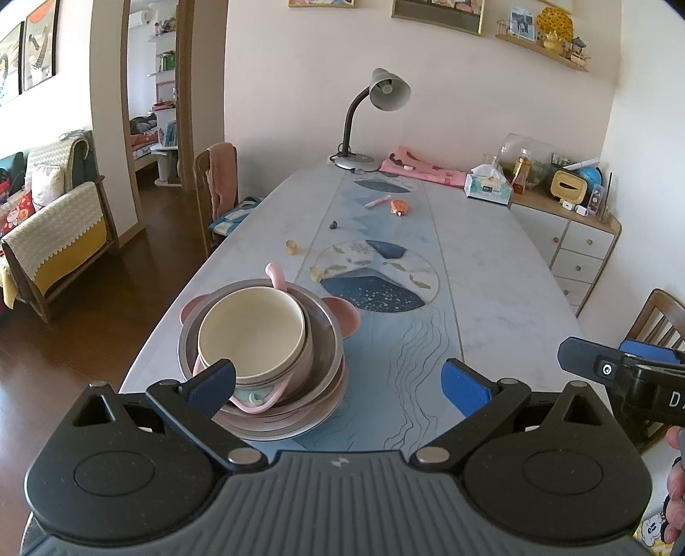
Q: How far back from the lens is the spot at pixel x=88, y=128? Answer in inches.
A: 54.5 in
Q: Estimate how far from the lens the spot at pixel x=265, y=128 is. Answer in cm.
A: 134.6 cm
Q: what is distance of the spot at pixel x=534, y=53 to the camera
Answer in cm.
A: 92.3 cm
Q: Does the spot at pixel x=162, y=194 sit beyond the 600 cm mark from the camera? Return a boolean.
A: false
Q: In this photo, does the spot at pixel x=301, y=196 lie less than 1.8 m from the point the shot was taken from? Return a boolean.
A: true
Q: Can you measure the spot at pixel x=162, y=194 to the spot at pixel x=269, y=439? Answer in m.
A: 3.185 m
